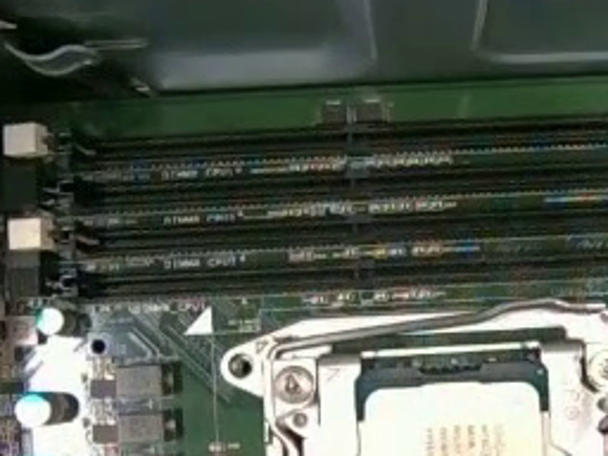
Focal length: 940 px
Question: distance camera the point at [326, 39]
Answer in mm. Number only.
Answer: 202

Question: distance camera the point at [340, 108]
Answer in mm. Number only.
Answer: 222

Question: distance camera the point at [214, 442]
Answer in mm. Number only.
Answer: 212

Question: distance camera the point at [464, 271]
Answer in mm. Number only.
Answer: 209

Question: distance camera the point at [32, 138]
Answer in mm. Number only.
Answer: 209

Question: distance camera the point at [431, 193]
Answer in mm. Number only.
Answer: 214

